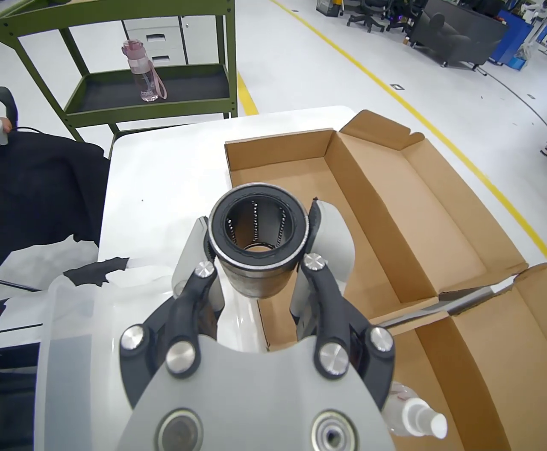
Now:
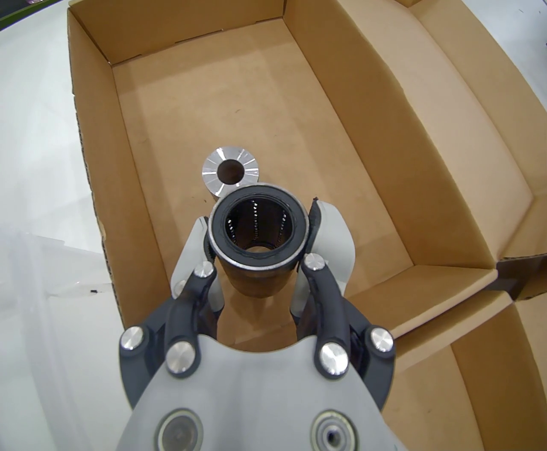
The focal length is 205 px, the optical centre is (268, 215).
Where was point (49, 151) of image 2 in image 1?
[189, 210]
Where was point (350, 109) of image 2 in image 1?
[361, 211]
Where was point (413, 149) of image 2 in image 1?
[392, 234]
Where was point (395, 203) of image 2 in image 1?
[386, 263]
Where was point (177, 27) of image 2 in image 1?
[269, 157]
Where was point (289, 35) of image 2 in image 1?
[327, 166]
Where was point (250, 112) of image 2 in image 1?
[304, 206]
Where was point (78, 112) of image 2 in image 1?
hidden
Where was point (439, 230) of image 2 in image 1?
[409, 278]
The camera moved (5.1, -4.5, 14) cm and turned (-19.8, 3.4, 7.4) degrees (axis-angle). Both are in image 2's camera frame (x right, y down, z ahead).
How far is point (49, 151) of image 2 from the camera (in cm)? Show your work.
Same point in image 1: (189, 210)
Lens distortion: too large to triangulate
Depth: about 19.0 cm
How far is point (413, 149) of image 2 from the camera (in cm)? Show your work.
Same point in image 1: (392, 234)
Lens distortion: too large to triangulate
Depth: about 14.0 cm
